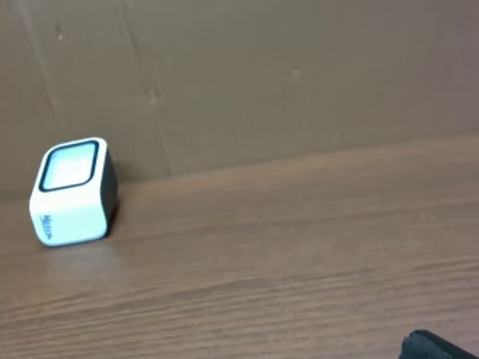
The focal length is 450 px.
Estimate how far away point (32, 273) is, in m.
0.504
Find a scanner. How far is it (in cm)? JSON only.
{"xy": [74, 190], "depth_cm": 52.7}
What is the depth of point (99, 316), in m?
0.410
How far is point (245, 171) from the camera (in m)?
0.613
